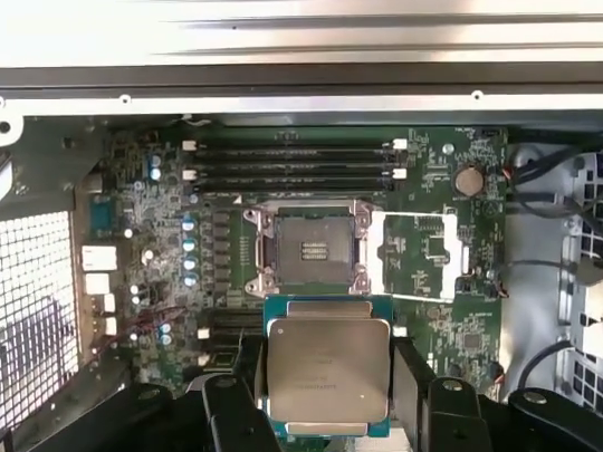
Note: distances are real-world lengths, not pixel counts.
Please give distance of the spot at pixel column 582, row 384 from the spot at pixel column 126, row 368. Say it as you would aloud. thirty-five centimetres
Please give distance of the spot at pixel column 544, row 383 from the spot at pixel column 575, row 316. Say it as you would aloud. thirteen centimetres
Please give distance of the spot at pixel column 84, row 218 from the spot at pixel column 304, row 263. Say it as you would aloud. sixteen centimetres
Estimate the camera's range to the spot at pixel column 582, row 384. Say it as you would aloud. thirty-four centimetres
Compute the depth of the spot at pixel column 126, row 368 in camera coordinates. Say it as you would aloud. thirty-three centimetres
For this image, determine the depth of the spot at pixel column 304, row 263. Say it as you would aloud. thirty-three centimetres
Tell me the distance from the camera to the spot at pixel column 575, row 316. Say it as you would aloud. twenty-seven centimetres
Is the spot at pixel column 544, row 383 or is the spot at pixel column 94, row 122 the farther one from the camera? the spot at pixel column 544, row 383
